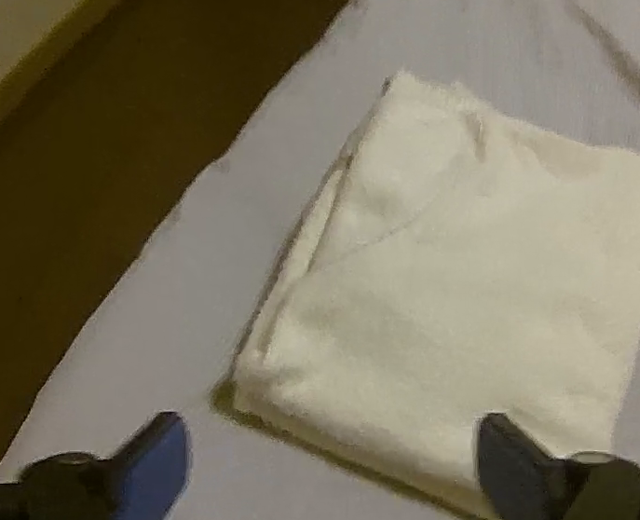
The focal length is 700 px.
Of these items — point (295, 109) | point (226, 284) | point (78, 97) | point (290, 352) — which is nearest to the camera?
point (290, 352)

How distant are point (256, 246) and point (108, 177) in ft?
2.943

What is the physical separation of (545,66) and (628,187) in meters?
0.149

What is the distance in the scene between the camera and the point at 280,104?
21.41 inches

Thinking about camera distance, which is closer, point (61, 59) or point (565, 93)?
point (565, 93)

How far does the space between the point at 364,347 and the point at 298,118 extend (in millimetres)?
218

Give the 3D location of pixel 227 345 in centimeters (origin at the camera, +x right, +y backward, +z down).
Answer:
(-5.7, -42.7, 5.2)

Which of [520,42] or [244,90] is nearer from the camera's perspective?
[520,42]

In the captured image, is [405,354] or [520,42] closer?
[405,354]

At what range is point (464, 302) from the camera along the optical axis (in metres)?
0.407

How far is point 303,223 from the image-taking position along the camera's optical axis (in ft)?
1.577

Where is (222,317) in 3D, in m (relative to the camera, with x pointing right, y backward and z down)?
(-0.062, -0.439, 0.036)

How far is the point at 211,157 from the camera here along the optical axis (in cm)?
130.9

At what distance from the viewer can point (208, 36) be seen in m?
1.479

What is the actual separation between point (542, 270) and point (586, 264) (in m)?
0.036

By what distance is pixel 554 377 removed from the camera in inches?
15.31

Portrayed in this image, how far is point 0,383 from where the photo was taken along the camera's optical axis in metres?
1.066

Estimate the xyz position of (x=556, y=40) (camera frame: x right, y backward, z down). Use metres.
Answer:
(0.214, -0.589, -0.200)

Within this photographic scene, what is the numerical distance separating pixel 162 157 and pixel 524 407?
1057 mm

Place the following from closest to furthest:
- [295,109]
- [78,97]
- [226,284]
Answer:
[226,284] → [295,109] → [78,97]

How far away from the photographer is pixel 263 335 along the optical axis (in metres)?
0.400

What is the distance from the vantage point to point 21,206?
4.078 feet

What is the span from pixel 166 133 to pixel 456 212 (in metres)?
1.000
